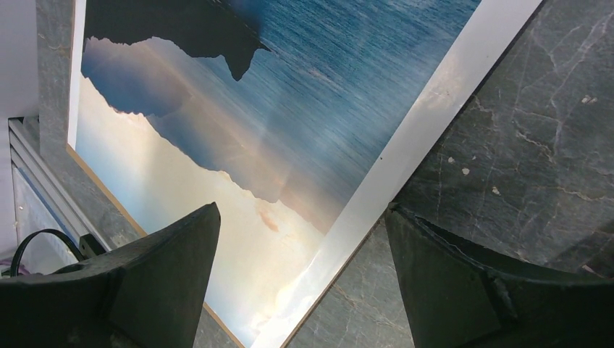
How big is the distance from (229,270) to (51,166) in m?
0.310

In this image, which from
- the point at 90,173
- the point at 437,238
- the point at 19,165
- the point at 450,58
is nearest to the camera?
the point at 437,238

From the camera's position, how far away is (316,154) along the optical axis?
0.552 ft

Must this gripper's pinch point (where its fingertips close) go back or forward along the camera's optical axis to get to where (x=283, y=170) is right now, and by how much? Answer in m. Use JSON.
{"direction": "forward", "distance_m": 0.034}

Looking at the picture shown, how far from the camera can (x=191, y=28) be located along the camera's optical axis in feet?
0.640

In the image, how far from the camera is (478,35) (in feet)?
0.379

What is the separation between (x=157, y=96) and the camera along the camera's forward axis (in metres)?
0.231

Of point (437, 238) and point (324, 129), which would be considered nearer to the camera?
point (437, 238)

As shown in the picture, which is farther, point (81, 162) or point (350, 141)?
point (81, 162)

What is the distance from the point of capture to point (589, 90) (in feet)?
0.339

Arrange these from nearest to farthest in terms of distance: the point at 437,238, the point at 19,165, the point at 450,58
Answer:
the point at 437,238
the point at 450,58
the point at 19,165

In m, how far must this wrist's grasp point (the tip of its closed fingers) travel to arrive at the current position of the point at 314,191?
0.027

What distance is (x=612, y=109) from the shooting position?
102 millimetres

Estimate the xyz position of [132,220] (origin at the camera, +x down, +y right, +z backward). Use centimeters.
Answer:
(4.4, -16.7, -30.2)

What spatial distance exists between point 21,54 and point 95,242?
258 millimetres

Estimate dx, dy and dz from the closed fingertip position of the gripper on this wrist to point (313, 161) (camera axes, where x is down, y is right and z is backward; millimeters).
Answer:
(-24, 6, -21)

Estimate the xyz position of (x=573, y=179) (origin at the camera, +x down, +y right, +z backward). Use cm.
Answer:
(0.2, 9.6, -11.2)

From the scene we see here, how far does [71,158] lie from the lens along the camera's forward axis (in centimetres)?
34.6

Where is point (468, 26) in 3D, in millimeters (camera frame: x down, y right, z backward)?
(-56, 61, -116)

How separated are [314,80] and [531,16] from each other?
0.089m

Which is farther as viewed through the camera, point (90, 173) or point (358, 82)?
point (90, 173)

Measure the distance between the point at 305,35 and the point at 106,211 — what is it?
0.294 m

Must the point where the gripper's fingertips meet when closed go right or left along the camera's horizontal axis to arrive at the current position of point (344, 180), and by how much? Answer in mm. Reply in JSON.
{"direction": "right", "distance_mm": 22}

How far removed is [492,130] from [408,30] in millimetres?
53

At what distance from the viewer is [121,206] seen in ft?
1.013

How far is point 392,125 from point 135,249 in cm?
11.2

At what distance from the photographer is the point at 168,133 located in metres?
0.235
